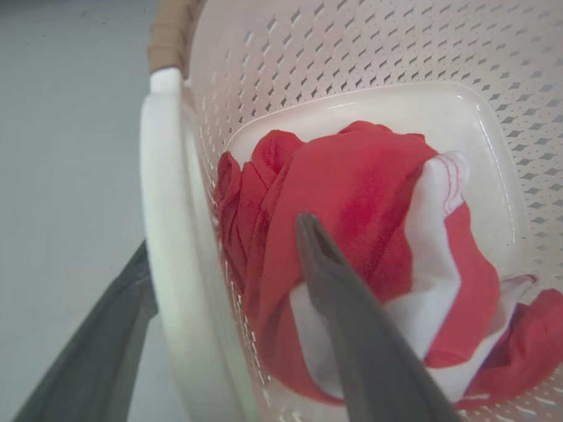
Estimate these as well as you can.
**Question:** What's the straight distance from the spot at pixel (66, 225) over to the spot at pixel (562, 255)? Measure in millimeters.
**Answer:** 405 mm

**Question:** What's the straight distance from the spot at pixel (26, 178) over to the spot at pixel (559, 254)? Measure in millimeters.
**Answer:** 444 mm

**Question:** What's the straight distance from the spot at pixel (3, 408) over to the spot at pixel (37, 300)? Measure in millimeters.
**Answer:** 89 mm

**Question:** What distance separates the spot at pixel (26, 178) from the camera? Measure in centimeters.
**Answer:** 22.4 cm

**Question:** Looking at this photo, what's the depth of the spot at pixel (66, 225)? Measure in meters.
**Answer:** 0.228 m

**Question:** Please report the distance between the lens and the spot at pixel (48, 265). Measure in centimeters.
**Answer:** 22.3 cm

